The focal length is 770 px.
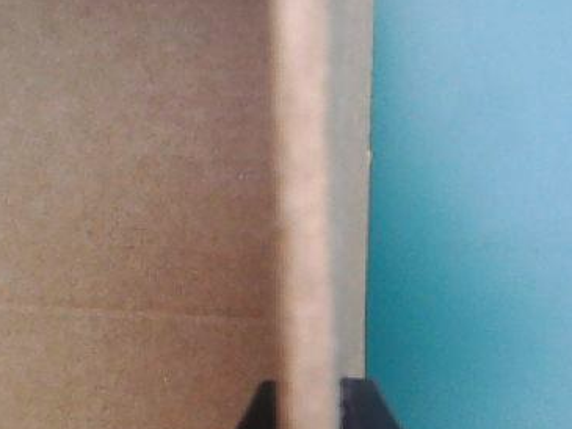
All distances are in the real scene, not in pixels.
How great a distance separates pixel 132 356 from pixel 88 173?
0.138ft

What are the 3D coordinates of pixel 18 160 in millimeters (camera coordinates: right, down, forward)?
(-57, -12, 169)

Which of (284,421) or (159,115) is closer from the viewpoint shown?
(284,421)

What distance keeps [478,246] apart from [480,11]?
0.06m

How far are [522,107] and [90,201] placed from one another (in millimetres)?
110

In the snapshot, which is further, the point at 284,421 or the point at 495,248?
the point at 495,248

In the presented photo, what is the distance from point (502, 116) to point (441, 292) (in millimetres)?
49

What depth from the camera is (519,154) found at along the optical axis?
199 millimetres

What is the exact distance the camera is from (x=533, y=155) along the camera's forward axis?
19.9 centimetres

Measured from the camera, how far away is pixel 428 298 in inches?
8.15

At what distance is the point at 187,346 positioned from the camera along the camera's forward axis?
17.3 cm

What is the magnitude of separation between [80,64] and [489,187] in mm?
106

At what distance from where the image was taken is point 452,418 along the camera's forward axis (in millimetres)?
209

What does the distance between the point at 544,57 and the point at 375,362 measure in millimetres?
91

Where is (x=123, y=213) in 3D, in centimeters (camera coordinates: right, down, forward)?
(-3.5, 0.0, 16.9)

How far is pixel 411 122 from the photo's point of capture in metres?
0.20

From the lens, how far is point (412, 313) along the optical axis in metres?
0.21

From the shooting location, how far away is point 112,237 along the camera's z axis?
17.0cm

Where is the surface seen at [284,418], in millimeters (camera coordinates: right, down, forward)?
(0, 27, 101)

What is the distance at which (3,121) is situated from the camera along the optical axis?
6.59 inches

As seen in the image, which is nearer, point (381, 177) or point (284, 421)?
point (284, 421)
